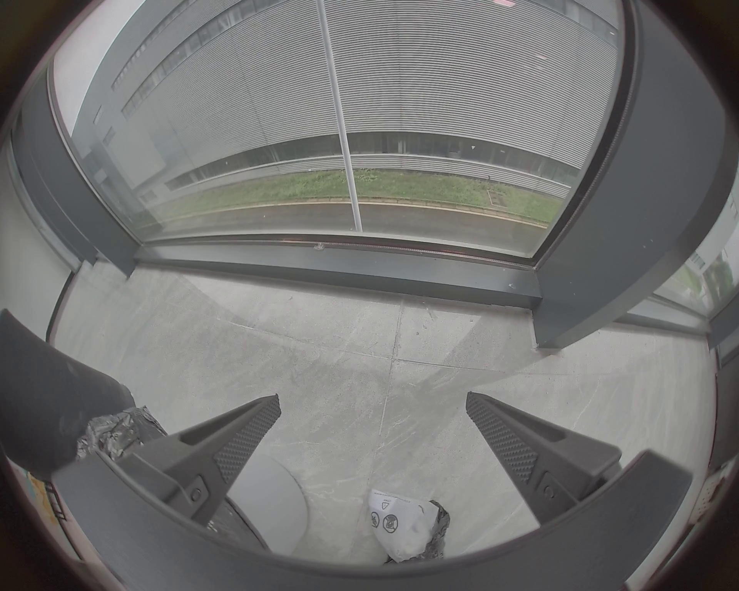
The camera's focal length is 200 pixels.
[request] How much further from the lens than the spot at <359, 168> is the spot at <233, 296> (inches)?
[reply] about 5.4 inches
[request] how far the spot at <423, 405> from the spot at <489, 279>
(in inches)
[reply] about 9.4 inches
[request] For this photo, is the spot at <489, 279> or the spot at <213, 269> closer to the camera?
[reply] the spot at <489, 279>
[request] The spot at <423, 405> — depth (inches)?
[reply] about 10.9 inches
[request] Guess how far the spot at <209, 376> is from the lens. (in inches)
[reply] about 12.6 inches
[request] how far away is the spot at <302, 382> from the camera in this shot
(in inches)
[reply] about 12.3 inches
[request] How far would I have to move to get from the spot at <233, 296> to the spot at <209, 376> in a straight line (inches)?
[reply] about 7.3 inches
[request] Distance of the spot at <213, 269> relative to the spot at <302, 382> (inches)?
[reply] about 15.6 inches
